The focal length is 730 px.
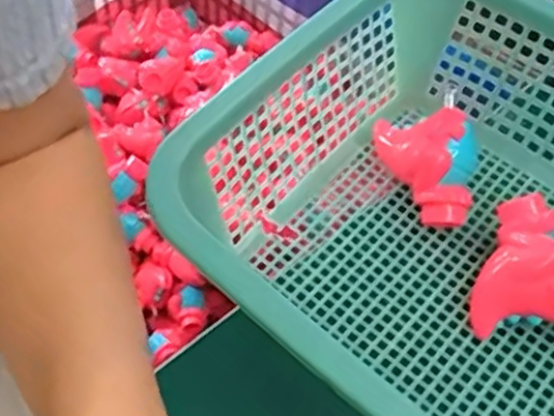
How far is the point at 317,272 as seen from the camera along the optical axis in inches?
16.95

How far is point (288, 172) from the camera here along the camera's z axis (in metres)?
0.441

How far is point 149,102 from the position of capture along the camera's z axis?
0.960 metres

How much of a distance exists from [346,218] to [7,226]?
0.204m

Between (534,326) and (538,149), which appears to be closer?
(534,326)

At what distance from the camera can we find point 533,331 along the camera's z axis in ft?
1.345

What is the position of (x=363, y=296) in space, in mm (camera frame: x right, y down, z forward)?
(50, 51, 425)

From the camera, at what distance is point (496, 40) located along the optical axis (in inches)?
17.79

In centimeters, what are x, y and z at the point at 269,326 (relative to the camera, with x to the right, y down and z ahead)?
(-0.3, 5.0, 31.1)

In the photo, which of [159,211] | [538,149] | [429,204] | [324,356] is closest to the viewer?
[324,356]

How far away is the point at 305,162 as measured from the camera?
0.450 meters

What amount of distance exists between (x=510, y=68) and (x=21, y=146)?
0.967ft

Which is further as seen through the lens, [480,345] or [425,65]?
[425,65]

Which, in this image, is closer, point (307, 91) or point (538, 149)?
point (307, 91)

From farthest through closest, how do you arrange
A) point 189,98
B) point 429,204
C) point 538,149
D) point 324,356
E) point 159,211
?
point 189,98 → point 538,149 → point 429,204 → point 159,211 → point 324,356

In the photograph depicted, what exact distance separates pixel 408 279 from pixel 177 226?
0.155 metres

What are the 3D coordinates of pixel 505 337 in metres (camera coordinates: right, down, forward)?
(0.126, 0.071, 0.407)

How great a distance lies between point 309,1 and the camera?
1.103 meters

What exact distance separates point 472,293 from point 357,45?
16.1cm

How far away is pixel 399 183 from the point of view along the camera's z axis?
1.489ft

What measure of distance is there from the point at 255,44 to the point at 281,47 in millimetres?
761

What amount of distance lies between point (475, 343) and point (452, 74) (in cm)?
17.9

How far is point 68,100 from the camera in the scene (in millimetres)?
355
